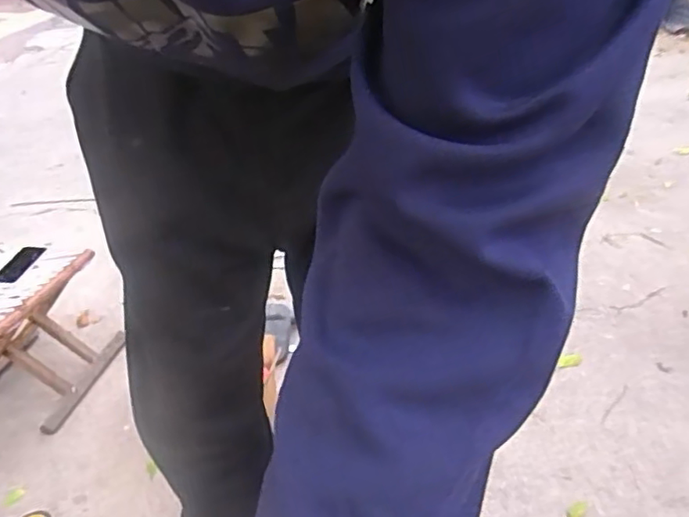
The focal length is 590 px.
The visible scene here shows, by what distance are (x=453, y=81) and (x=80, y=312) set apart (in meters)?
1.556

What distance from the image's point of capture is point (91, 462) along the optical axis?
45.54 inches

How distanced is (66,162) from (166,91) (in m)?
2.290

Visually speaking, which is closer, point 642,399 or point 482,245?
point 482,245

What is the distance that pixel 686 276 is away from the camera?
1640 millimetres

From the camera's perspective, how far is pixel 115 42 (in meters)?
0.495

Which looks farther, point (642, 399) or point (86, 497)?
point (642, 399)

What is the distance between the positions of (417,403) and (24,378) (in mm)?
1400

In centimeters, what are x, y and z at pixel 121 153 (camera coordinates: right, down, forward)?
(-19.6, -9.2, 51.9)

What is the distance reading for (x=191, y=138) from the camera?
510 mm

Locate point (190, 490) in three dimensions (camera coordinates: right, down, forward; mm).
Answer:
(-174, 261, 672)

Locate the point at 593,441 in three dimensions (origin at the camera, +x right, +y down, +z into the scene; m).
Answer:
(0.488, 0.358, 1.168)

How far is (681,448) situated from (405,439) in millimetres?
1167

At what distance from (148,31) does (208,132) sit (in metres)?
0.277

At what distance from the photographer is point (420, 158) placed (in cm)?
19.0

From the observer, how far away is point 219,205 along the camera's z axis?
0.524 m

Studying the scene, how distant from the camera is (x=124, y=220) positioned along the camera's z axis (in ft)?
1.776

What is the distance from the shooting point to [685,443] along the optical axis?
1160 mm

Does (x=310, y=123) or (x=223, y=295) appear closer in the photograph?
(x=310, y=123)

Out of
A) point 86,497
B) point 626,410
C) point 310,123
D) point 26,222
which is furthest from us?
point 26,222

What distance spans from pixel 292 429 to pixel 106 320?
1452mm

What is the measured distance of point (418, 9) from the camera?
0.187 m

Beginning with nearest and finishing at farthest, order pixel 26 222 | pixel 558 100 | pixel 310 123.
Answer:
pixel 558 100
pixel 310 123
pixel 26 222
